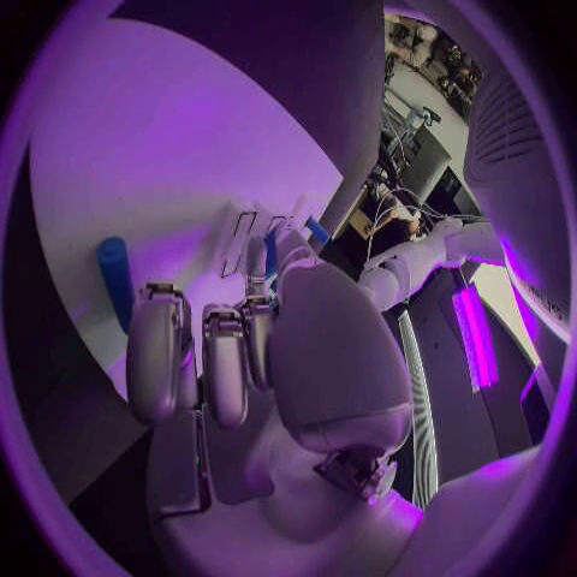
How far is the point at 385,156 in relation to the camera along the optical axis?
0.511 meters

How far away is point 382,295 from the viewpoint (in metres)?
0.324

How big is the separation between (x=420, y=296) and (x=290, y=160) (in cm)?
345.2

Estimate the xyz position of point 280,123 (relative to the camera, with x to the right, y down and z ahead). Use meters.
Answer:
(-0.003, -0.096, 0.095)

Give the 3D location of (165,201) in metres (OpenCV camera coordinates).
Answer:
(-0.063, -0.036, 0.067)

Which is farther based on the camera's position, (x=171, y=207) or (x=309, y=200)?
(x=309, y=200)

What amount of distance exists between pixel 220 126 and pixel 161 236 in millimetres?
59

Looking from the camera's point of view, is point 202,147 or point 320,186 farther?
point 320,186

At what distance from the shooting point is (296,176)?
0.510 feet

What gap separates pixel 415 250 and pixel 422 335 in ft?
8.842

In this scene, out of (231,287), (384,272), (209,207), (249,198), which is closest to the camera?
(209,207)

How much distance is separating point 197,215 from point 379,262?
0.388m

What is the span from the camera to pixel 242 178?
0.338 ft

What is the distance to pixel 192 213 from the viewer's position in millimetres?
87

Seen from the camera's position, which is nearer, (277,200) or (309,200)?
(277,200)

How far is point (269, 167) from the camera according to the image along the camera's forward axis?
11.8 centimetres

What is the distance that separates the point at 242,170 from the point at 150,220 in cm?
6.4

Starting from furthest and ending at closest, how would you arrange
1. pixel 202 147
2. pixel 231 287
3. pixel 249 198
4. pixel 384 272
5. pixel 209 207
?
1. pixel 384 272
2. pixel 231 287
3. pixel 249 198
4. pixel 209 207
5. pixel 202 147

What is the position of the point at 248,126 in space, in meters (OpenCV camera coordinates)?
(-0.022, -0.079, 0.079)

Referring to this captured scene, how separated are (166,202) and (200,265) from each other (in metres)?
0.057

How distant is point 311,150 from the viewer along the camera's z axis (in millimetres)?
148

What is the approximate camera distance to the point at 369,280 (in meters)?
0.334

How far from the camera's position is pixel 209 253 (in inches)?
4.81
